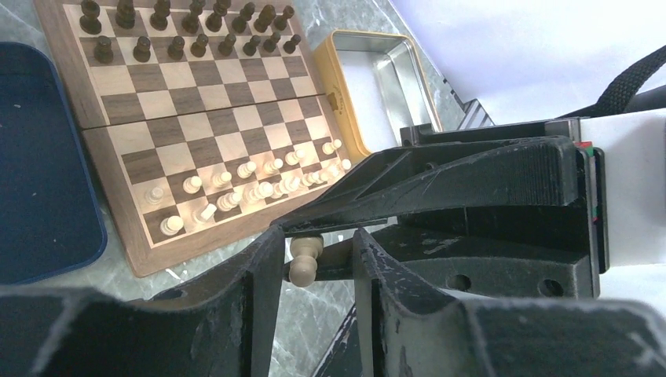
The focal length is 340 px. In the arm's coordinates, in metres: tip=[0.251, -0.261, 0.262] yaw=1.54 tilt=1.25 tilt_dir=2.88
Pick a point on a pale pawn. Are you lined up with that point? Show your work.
Pale pawn: pixel (306, 247)
Going straight down, the gripper lands at: (318, 230)
Offset right in the image: about -0.002 m
Offset up in the image: about -0.007 m
Image right, in the arm's axes = (cos(yaw), sin(yaw)) = (cos(1.54), sin(1.54)) = (0.031, 1.000)
Image up, in the arm's axes = (-sin(yaw), cos(yaw)) = (-1.000, 0.031)
Move = offset right * image right + offset up * image up = -0.002 * (0.031, 1.000) + (-0.007) * (-1.000, 0.031) = (0.007, -0.002) m
Goal = tip + move = (0.251, -0.261) + (0.007, -0.002) = (0.258, -0.263) m
Length of the move = sqrt(0.007^2 + (-0.002)^2) = 0.007 m
Lined up (within 0.02 m)? 0.007 < 0.02, so yes
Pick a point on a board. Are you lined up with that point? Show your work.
Board: pixel (190, 117)
Going straight down, the gripper lands at: (318, 230)
Offset right in the image: about -0.024 m
Offset up in the image: about 0.149 m
Image right, in the arm's axes = (cos(yaw), sin(yaw)) = (cos(1.54), sin(1.54)) = (0.031, 1.000)
Image up, in the arm's axes = (-sin(yaw), cos(yaw)) = (-1.000, 0.031)
Move = offset right * image right + offset up * image up = -0.024 * (0.031, 1.000) + 0.149 * (-1.000, 0.031) = (-0.150, -0.019) m
Goal = tip + move = (0.251, -0.261) + (-0.150, -0.019) = (0.101, -0.280) m
Length of the move = sqrt((-0.150)^2 + (-0.019)^2) = 0.151 m
Lined up (within 0.02 m)? 0.151 >= 0.02, so no
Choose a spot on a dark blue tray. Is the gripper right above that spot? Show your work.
Dark blue tray: pixel (52, 224)
Going straight down, the gripper lands at: (318, 230)
Offset right in the image: about -0.120 m
Offset up in the image: about 0.027 m
Image right, in the arm's axes = (cos(yaw), sin(yaw)) = (cos(1.54), sin(1.54)) = (0.031, 1.000)
Image up, in the arm's axes = (-sin(yaw), cos(yaw)) = (-1.000, 0.031)
Move = offset right * image right + offset up * image up = -0.120 * (0.031, 1.000) + 0.027 * (-1.000, 0.031) = (-0.031, -0.119) m
Goal = tip + move = (0.251, -0.261) + (-0.031, -0.119) = (0.220, -0.380) m
Length of the move = sqrt((-0.031)^2 + (-0.119)^2) = 0.123 m
Lined up (within 0.02 m)? 0.123 >= 0.02, so no
